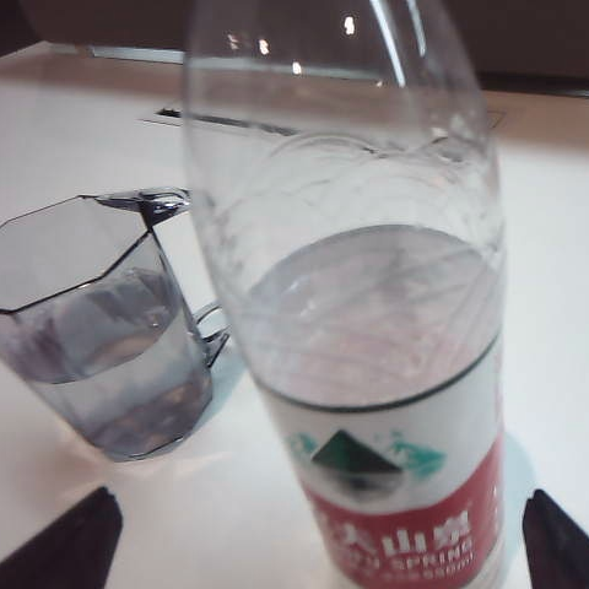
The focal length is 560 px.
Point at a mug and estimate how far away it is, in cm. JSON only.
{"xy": [93, 324], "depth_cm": 20.9}
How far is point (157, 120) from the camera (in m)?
0.609
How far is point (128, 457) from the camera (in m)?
0.264
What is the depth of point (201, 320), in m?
0.337
